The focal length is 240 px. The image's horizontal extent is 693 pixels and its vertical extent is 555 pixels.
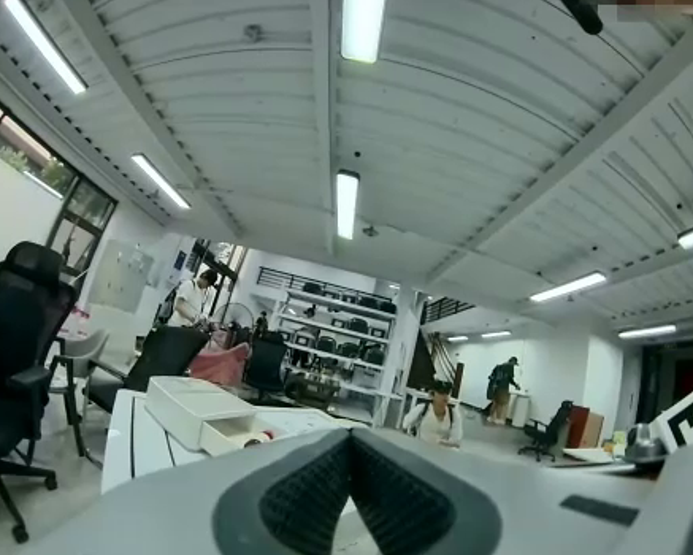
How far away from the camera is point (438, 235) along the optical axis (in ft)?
10.373

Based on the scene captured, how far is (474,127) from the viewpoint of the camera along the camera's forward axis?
161.4 centimetres

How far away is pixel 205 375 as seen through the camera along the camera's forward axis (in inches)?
100.51

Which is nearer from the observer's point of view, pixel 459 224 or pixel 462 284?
pixel 459 224

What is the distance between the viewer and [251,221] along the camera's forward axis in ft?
13.330

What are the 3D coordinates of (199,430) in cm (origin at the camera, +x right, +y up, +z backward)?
(-30.5, -30.3, -37.9)

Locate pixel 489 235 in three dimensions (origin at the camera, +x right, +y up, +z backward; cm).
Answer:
(165.7, 52.9, -257.5)

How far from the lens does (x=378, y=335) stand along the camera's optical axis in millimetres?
3837

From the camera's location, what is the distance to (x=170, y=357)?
1142 mm

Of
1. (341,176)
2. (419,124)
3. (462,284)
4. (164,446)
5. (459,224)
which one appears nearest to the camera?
(164,446)

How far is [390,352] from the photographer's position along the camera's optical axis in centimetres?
376.6

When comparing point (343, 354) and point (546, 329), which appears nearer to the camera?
point (343, 354)

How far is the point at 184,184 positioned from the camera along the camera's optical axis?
3.141m

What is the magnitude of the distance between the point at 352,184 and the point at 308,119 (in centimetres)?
70.8

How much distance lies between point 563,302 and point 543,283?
0.988m

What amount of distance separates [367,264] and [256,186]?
90.80 inches

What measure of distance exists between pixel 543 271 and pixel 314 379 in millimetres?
3755

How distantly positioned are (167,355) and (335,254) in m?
3.450

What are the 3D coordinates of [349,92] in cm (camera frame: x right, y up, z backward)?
(2.4, 143.0, -164.9)

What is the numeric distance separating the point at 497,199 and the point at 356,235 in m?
2.089

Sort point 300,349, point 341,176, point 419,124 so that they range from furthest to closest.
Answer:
1. point 300,349
2. point 341,176
3. point 419,124

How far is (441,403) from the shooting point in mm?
1863

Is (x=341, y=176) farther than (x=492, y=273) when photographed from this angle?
No
